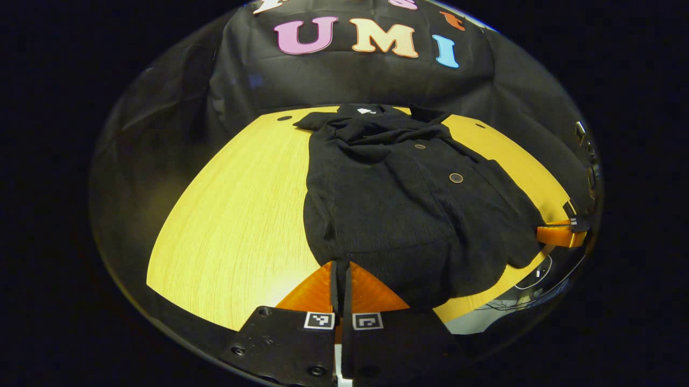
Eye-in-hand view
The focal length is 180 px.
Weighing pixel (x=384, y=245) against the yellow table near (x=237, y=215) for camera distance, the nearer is pixel (x=384, y=245).
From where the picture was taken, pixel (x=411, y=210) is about 16.9 centimeters away.
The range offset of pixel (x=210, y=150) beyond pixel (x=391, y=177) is 37.7 centimeters.
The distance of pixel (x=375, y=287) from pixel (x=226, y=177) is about 28.1 centimeters.
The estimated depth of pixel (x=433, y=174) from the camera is 19.7 centimeters.
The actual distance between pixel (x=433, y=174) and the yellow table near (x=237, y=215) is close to 25.2 centimeters.
